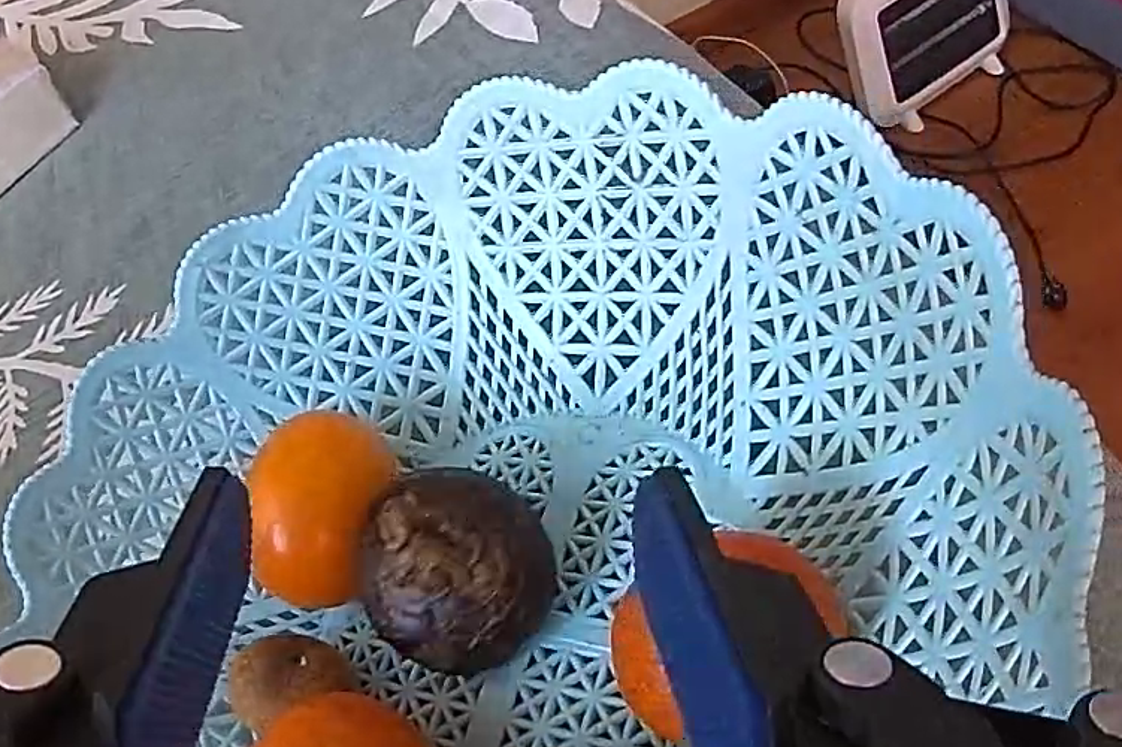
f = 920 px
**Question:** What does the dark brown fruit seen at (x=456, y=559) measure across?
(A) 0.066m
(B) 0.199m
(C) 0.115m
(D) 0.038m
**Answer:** (D)

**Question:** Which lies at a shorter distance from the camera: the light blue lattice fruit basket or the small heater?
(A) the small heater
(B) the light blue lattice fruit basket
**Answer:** (B)

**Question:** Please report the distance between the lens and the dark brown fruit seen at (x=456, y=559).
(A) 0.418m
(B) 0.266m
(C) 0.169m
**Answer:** (C)

